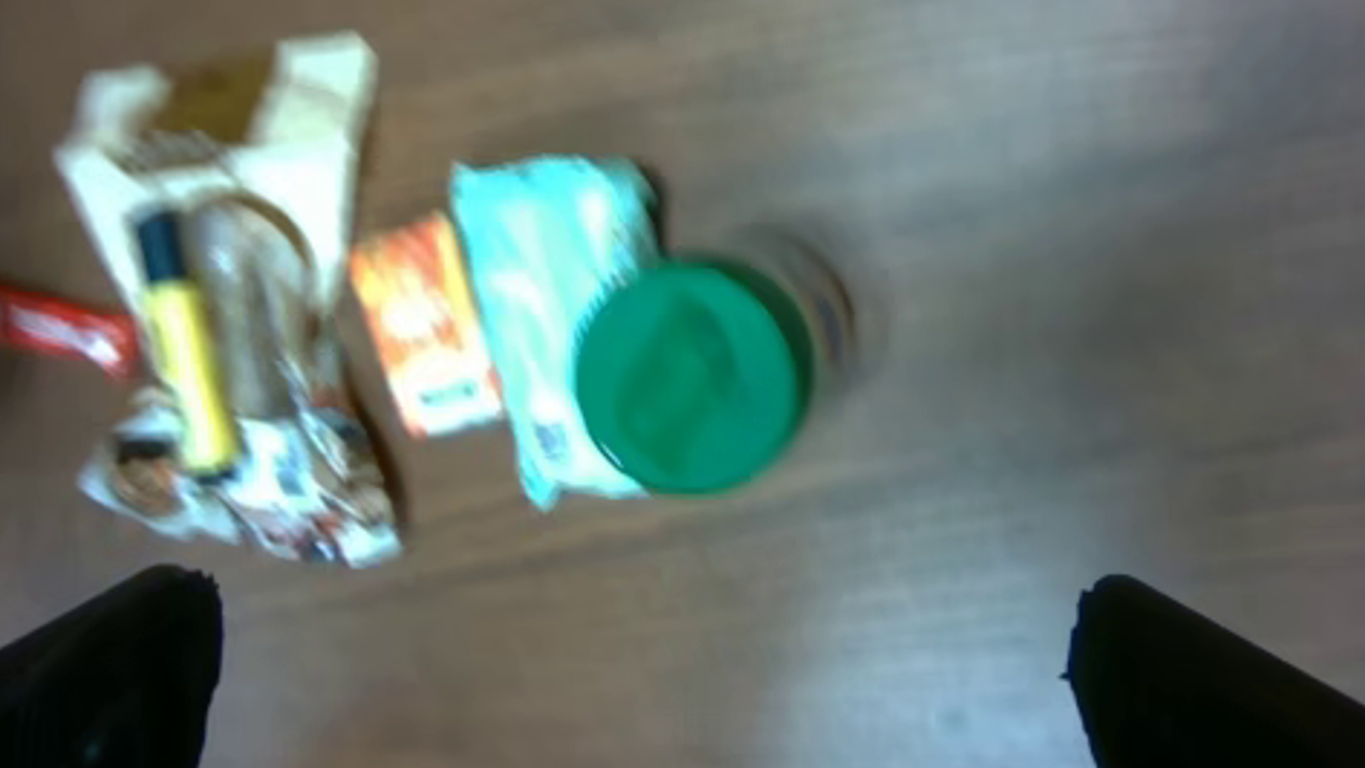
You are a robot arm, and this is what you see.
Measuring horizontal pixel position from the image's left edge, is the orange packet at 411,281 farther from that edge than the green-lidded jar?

no

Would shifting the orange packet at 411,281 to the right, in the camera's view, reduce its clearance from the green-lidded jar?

yes

